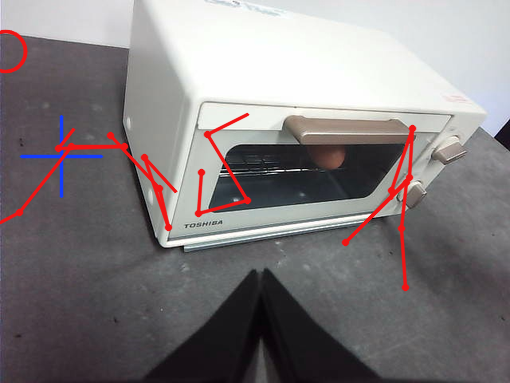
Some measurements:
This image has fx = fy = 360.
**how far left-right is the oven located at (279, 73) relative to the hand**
1.5 cm right.

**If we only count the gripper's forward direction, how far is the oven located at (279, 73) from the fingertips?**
Looks like 22.7 cm.

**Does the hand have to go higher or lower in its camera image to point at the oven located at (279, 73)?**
Up, in the image.

